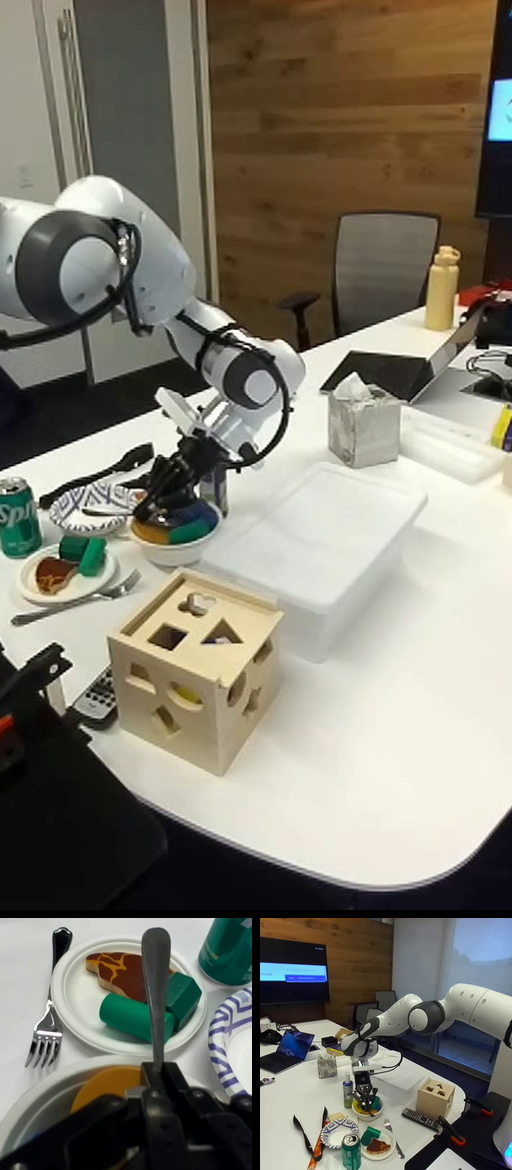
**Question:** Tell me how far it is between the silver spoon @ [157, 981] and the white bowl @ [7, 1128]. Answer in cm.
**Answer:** Going straight from the silver spoon @ [157, 981] to the white bowl @ [7, 1128] covers 14.1 centimeters.

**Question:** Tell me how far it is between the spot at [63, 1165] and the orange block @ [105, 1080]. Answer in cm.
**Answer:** Going straight from the spot at [63, 1165] to the orange block @ [105, 1080] covers 12.1 centimeters.

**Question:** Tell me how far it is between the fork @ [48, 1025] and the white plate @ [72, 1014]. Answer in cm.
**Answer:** Going straight from the fork @ [48, 1025] to the white plate @ [72, 1014] covers 2.4 centimeters.

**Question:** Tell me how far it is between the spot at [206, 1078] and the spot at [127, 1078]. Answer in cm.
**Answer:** Going straight from the spot at [206, 1078] to the spot at [127, 1078] covers 8.8 centimeters.

